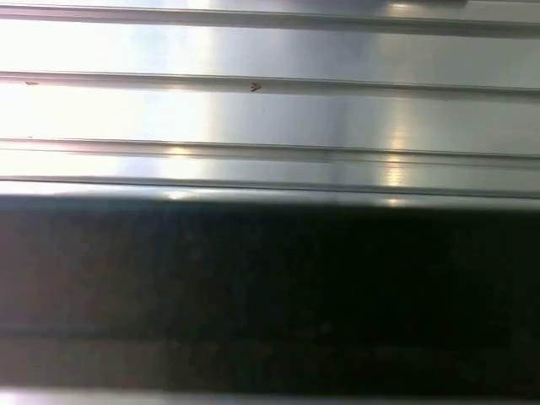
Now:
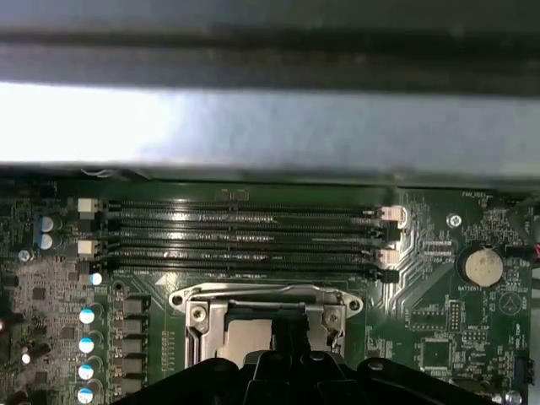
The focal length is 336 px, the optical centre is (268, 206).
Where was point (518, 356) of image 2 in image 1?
out of view
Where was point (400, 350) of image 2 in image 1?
out of view
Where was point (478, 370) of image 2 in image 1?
out of view
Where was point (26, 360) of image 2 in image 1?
out of view
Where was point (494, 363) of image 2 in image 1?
out of view
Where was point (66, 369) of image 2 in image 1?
out of view
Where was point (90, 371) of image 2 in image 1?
out of view
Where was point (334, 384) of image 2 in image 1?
on the gripper
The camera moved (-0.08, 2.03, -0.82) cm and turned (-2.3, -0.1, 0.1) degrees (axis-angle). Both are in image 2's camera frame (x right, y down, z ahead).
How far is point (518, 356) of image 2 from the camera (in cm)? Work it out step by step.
Match in image 1: out of view, so can't triangulate
Depth ≈ 17.9 cm
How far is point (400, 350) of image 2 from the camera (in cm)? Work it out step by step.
Match in image 1: out of view, so can't triangulate
Depth ≈ 17.9 cm
